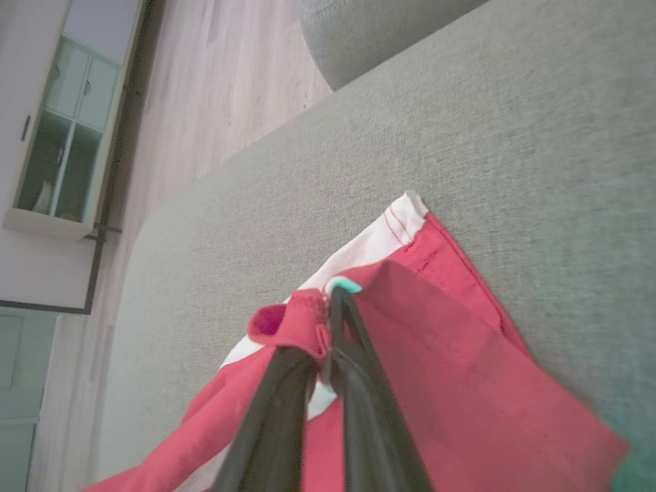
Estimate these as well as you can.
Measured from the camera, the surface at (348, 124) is 23 centimetres away.
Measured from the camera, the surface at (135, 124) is 215 centimetres away.
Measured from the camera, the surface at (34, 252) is 182 centimetres away.
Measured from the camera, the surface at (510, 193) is 14 centimetres away.
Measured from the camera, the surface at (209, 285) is 30 centimetres away.
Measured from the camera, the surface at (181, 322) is 32 centimetres away.
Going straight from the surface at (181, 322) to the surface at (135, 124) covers 229 centimetres.
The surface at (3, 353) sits 220 centimetres from the camera.
